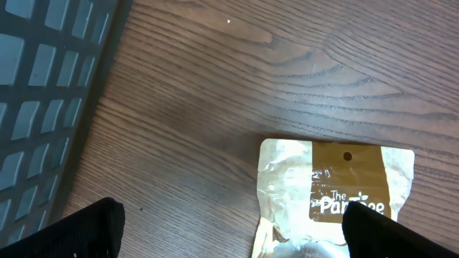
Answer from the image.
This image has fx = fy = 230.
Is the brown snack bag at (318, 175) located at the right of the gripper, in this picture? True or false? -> True.
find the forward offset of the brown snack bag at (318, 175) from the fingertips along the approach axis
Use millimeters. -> 84 millimeters.
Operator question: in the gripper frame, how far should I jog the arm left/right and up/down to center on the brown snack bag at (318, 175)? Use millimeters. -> 73 millimeters right, 46 millimeters down.
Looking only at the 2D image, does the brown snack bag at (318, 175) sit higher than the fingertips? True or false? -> True.
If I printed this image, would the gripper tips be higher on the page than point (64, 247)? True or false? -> True.
